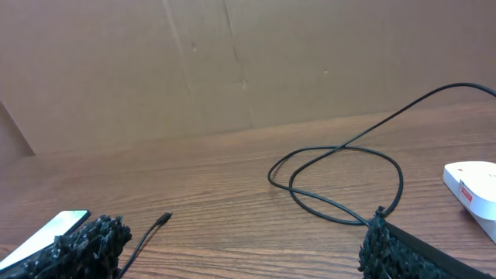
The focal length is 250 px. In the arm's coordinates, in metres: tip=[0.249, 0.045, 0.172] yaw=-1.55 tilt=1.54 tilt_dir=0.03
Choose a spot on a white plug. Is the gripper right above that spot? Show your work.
White plug: pixel (469, 177)
Spot straight below the gripper: below the picture
Error right in the picture: about 0.223 m
Error up in the picture: about 0.162 m
Picture right, in the arm's axes = (cos(yaw), sin(yaw)) = (cos(-1.55), sin(-1.55)) = (0.021, -1.000)
Picture up, in the arm's axes = (-sin(yaw), cos(yaw)) = (1.000, 0.021)
Move = error right * picture right + error up * picture up = 0.223 * (0.021, -1.000) + 0.162 * (1.000, 0.021) = (0.167, -0.220) m
Goal = tip + move = (0.249, 0.045) + (0.167, -0.220) = (0.416, -0.175) m
Distance to move = sqrt(0.167^2 + (-0.220)^2) = 0.276 m
Lined up (within 0.02 m)? 0.276 >= 0.02, so no
